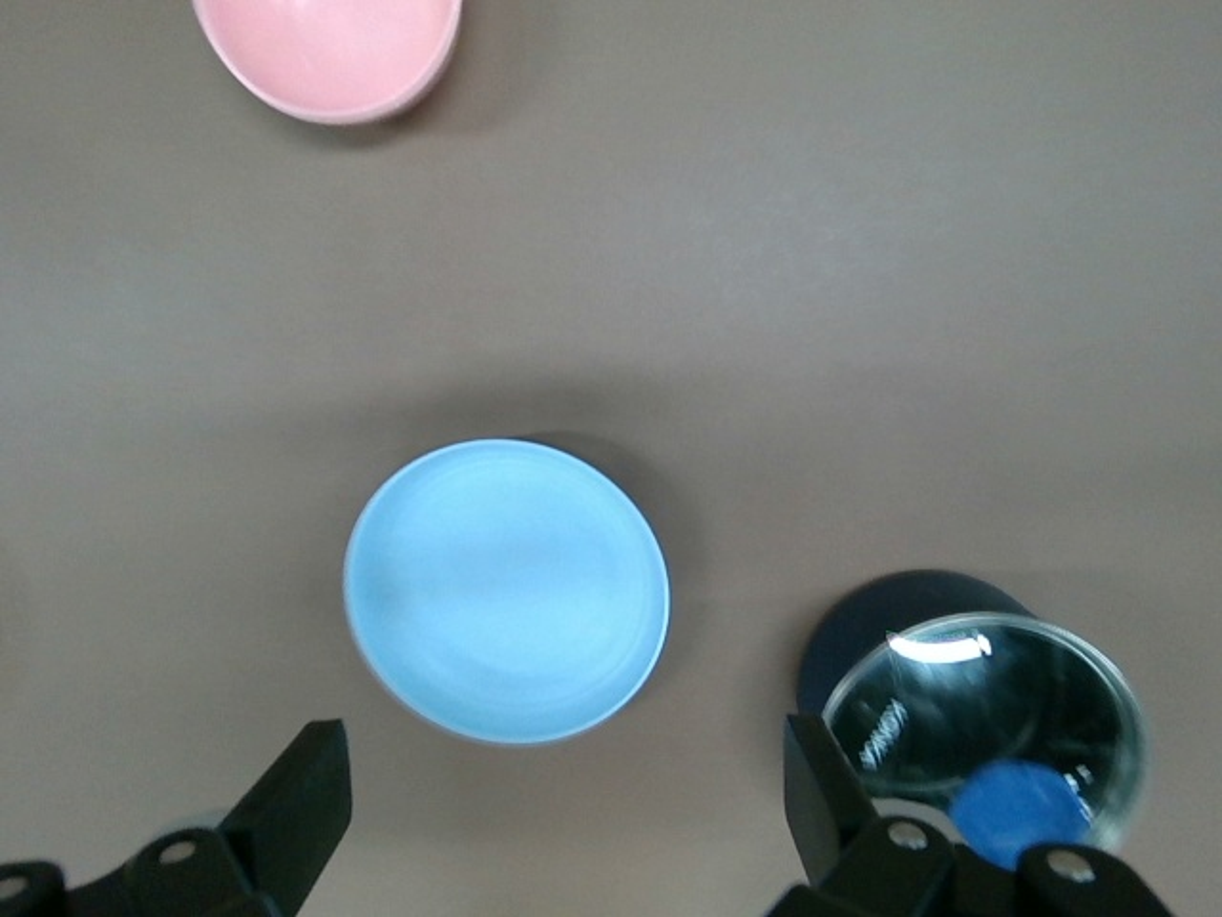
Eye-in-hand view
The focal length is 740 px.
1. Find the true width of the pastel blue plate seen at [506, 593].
roughly 20 cm
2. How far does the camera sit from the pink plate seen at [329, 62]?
roughly 41 cm
